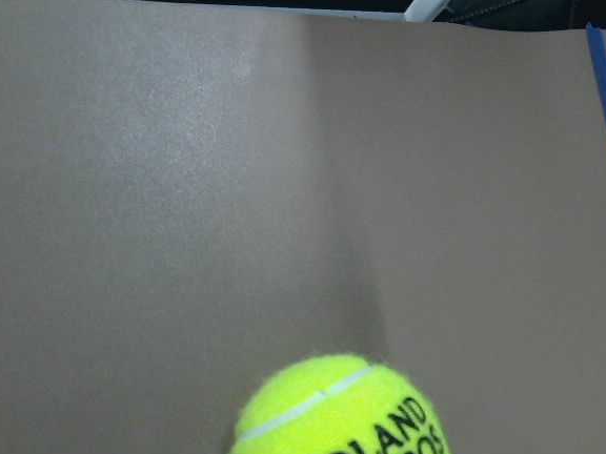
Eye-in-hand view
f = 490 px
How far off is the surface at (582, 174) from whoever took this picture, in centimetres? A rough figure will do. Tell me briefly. From the lens, the surface at (582, 174) is about 26 centimetres away.
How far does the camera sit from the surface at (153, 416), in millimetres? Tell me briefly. In camera coordinates, the surface at (153, 416) has a depth of 173 millimetres.
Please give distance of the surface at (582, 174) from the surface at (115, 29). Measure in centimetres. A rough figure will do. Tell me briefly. The surface at (582, 174) and the surface at (115, 29) are 24 centimetres apart.
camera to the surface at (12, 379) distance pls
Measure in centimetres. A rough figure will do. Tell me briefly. The range from the camera to the surface at (12, 379) is 16 centimetres.
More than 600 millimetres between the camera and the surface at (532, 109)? no
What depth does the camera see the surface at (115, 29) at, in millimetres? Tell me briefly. From the lens, the surface at (115, 29) is about 203 millimetres away.
